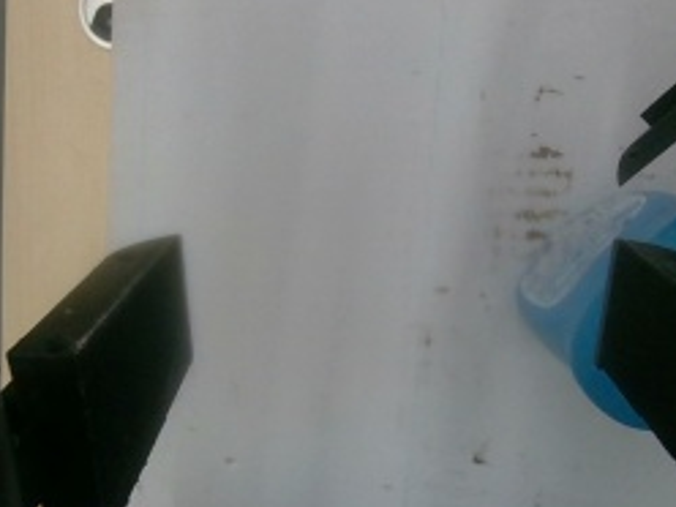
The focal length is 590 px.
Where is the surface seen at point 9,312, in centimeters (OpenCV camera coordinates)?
(-23.8, 4.2, 42.3)

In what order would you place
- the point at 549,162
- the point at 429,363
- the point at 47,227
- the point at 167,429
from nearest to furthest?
the point at 549,162, the point at 429,363, the point at 167,429, the point at 47,227

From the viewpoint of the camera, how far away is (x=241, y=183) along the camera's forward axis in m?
0.361

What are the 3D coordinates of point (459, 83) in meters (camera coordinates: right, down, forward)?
(0.068, -0.096, 0.331)

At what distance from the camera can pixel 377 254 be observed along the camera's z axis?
34.8 cm

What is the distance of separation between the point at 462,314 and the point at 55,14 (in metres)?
0.334

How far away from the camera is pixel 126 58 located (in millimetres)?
368

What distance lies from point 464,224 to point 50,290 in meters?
0.290

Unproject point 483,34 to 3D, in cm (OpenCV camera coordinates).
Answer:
(8.1, -12.2, 32.6)

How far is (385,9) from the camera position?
33.5cm

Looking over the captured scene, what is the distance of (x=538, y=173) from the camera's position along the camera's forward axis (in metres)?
0.327

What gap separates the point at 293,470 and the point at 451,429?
10.3 cm

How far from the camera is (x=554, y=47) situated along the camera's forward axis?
0.320m

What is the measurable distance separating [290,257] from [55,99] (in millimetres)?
203

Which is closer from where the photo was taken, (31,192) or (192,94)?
(192,94)

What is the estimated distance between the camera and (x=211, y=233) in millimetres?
367

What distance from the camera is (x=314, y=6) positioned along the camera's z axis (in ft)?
1.124

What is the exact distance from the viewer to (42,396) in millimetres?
72

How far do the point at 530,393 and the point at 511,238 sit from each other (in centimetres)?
9.0

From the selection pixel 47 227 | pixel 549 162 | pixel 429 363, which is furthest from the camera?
pixel 47 227

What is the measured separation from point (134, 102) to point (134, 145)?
0.089 feet

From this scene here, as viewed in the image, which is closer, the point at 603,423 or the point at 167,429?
the point at 603,423

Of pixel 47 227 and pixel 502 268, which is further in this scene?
pixel 47 227
